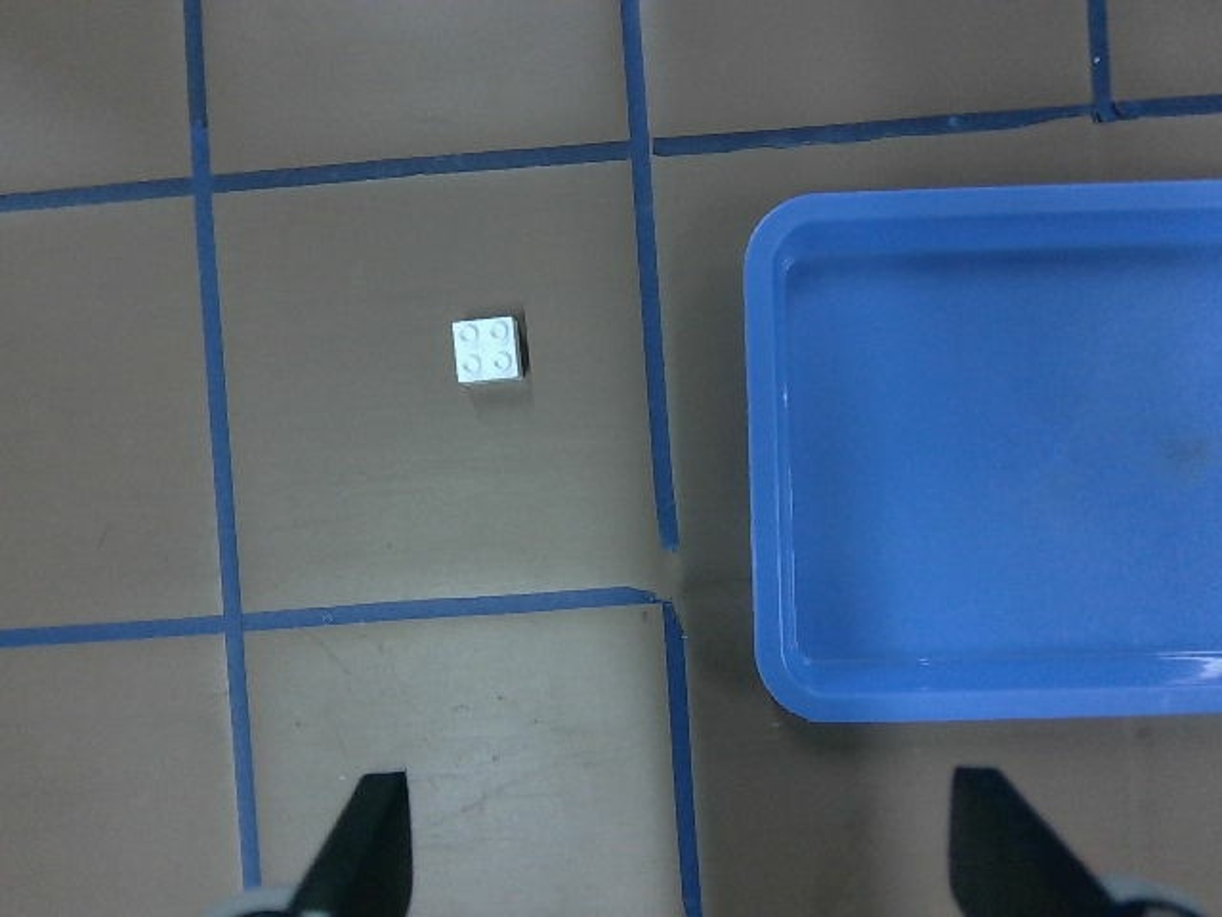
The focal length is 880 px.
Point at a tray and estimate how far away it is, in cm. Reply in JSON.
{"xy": [986, 363], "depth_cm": 47.0}
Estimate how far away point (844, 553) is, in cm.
47.4
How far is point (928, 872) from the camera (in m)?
0.474
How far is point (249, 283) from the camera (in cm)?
48.8
